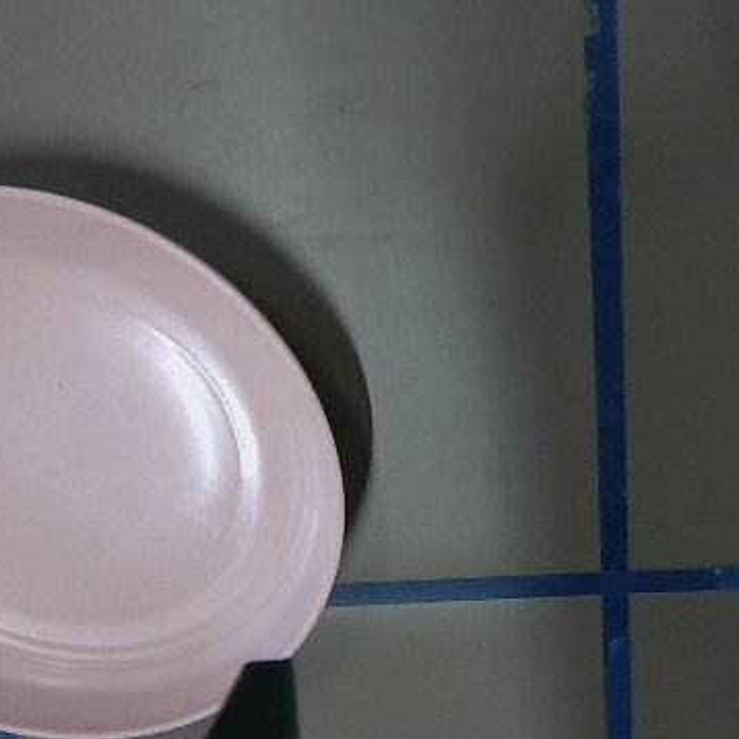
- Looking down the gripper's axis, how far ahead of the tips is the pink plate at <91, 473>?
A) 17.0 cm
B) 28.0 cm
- A) 17.0 cm
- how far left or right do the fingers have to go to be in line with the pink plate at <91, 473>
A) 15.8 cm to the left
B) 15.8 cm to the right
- A) 15.8 cm to the left
